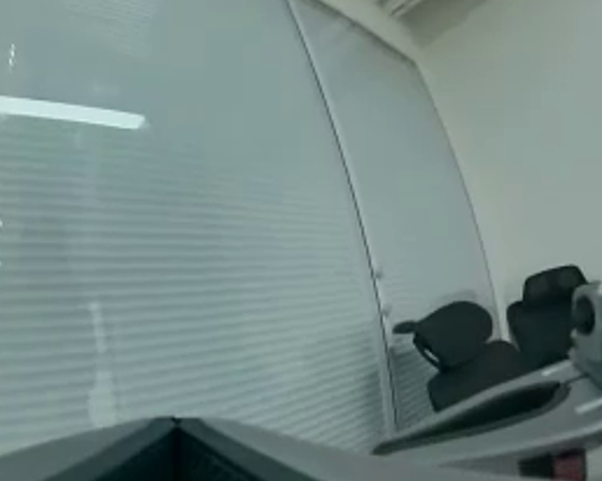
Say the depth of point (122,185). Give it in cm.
56.0cm.
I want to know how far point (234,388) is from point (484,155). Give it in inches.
74.2in.
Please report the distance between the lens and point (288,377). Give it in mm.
714mm.
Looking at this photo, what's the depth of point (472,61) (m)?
2.012m.
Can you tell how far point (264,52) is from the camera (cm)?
98.6cm.
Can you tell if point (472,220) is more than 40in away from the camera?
Yes.
